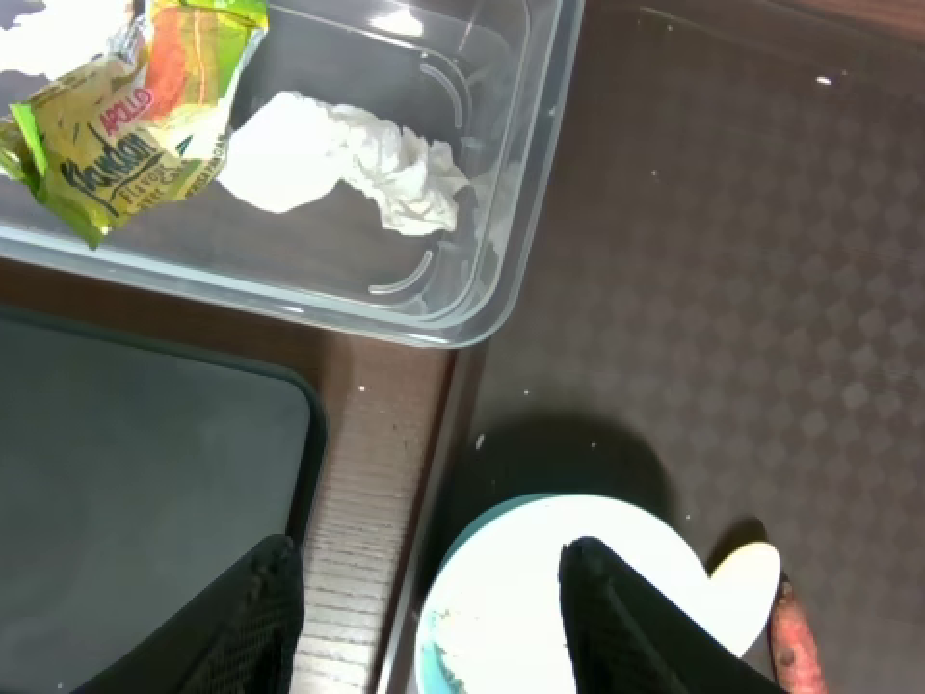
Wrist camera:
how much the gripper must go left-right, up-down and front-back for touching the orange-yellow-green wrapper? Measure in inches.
4.2 inches to the left, 1.7 inches up and 5.8 inches forward.
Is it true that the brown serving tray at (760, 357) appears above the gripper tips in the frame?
Yes.
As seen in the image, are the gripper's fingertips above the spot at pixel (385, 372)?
No.
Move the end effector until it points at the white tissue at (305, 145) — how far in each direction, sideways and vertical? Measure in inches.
About 1.8 inches to the left and 1.4 inches up.
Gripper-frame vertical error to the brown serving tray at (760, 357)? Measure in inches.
The gripper's vertical error to the brown serving tray at (760, 357), expressed in its own frame, is 2.4 inches down.
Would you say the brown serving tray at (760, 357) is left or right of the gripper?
For the brown serving tray, it's right.
